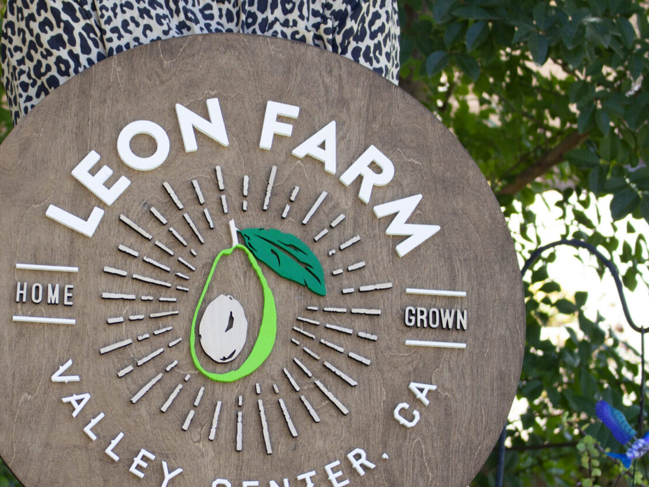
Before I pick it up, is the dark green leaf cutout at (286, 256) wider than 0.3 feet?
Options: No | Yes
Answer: No
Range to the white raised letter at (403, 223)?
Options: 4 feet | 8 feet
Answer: 4 feet
